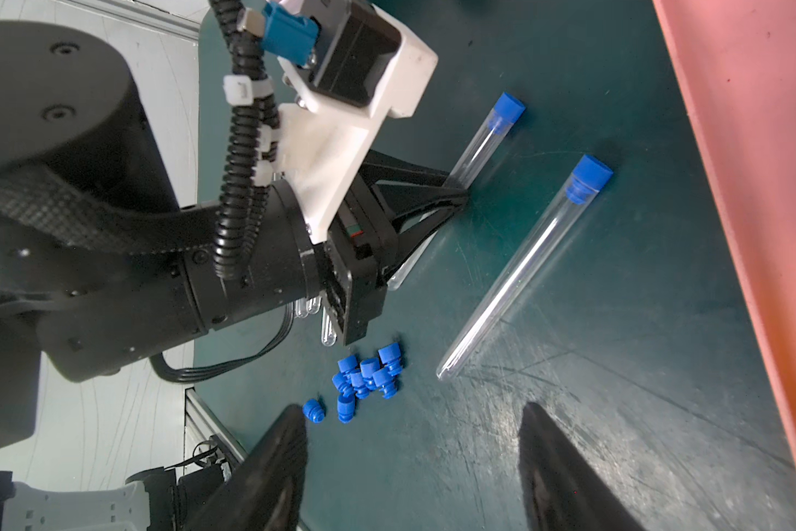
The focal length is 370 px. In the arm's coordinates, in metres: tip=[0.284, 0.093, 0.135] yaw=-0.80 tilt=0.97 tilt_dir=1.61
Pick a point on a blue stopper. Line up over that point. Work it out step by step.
Blue stopper: at (591, 174)
Where the gripper would land: (601, 351)
Offset right in the picture ≈ 0.004 m
Offset up in the picture ≈ 0.081 m
Picture right, in the arm's axes = (cos(yaw), sin(yaw)) = (cos(-0.80), sin(-0.80)) = (0.697, -0.717)
Picture up, in the arm's axes = (-sin(yaw), cos(yaw)) = (0.717, 0.697)
Move = offset right × picture right + offset up × picture up = 0.004 × (0.697, -0.717) + 0.081 × (0.717, 0.697) = (0.061, 0.054) m
New position = tip + move = (0.284, 0.093) + (0.061, 0.054) = (0.345, 0.147) m
Length of the move = √(0.061² + 0.054²) = 0.081 m
Lined up before the move (within 0.02 m)? 0.081 ≥ 0.02, so no
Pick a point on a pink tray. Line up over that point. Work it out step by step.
Pink tray: at (795, 71)
Where the gripper would land: (601, 351)
Offset right in the picture ≈ 0.075 m
Offset up in the picture ≈ 0.106 m
Picture right, in the arm's axes = (cos(yaw), sin(yaw)) = (cos(-0.80), sin(-0.80)) = (0.697, -0.717)
Picture up, in the arm's axes = (-sin(yaw), cos(yaw)) = (0.717, 0.697)
Move = offset right × picture right + offset up × picture up = 0.075 × (0.697, -0.717) + 0.106 × (0.717, 0.697) = (0.128, 0.020) m
New position = tip + move = (0.284, 0.093) + (0.128, 0.020) = (0.412, 0.113) m
Length of the move = √(0.128² + 0.020²) = 0.130 m
Lined up before the move (within 0.02 m)? 0.130 ≥ 0.02, so no
